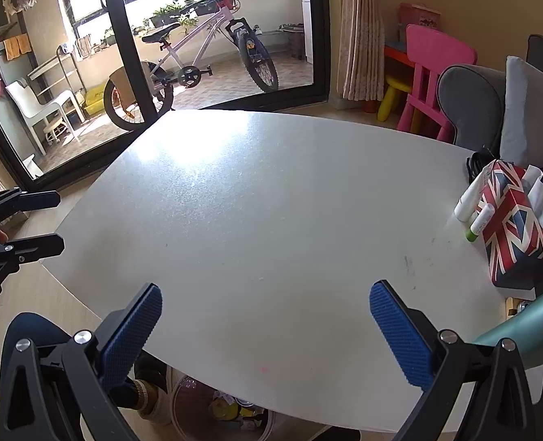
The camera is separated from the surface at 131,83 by 40.9 inches.
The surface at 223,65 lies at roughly 92.5 inches from the camera.
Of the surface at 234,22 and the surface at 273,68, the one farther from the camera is the surface at 273,68.
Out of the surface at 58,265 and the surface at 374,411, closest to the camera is the surface at 374,411.
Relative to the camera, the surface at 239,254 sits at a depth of 12.7 inches.
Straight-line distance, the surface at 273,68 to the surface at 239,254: 71.2 inches.
